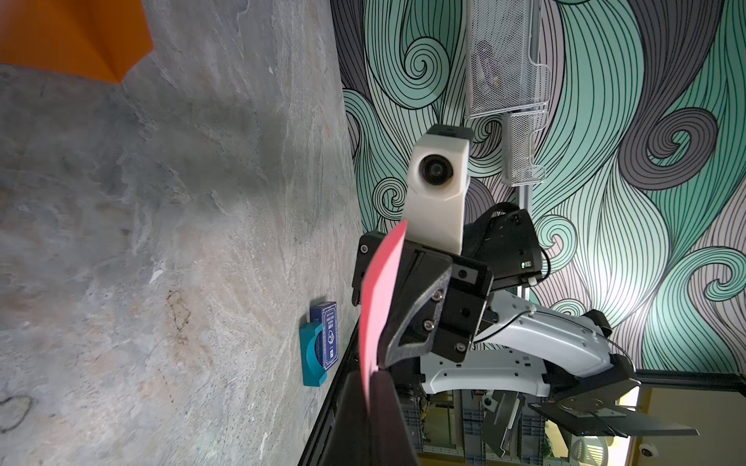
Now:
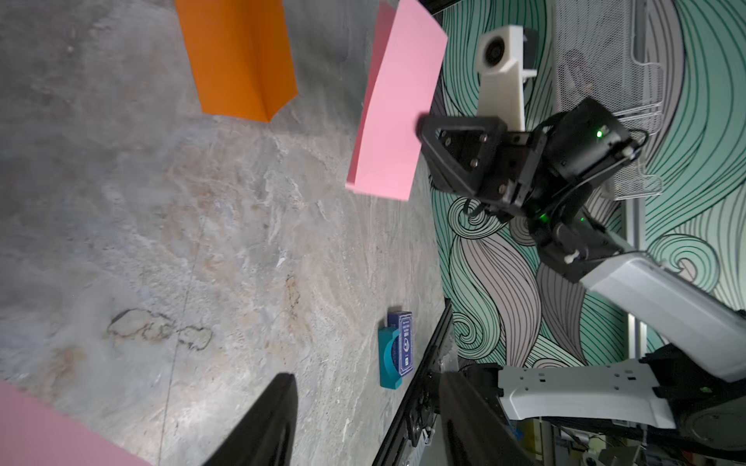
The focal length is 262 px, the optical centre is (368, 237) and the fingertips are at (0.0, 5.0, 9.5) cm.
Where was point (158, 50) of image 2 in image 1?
out of view
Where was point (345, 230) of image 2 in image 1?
[254, 223]
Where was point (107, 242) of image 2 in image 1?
out of view
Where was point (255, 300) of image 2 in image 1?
[115, 335]
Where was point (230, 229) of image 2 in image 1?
[56, 243]
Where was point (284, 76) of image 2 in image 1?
[134, 21]
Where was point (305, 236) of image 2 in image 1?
[194, 238]
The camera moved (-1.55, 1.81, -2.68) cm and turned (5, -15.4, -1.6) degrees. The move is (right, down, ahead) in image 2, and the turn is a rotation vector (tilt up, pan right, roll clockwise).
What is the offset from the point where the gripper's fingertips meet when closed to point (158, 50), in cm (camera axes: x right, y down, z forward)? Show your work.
Match in image 1: out of view, so can't triangulate
Depth ≈ 16.8 cm
Right of the camera ≈ -13.5 cm
Down from the camera ≈ -11.3 cm
Offset = (right, down, depth) − fingertips = (-13.5, -11.3, 16.8) − (0.0, 5.0, 9.5) = (-13.5, -16.3, 7.3) cm
If I closed now, would that point be between the fingertips? no
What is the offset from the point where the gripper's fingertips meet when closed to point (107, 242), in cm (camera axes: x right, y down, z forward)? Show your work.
Match in image 1: out of view, so can't triangulate
Depth ≈ 14.0 cm
Right of the camera = (x − centre x) × depth / focal length = (107 − 368) × 14.0 / 262 = -13.9 cm
Down from the camera = (y − centre y) × depth / focal length = (242 − 237) × 14.0 / 262 = 0.3 cm
Offset = (right, down, depth) − fingertips = (-13.9, 0.3, 14.0) − (0.0, 5.0, 9.5) = (-13.9, -4.7, 4.5) cm
If I closed now, would that point be between the fingertips? no
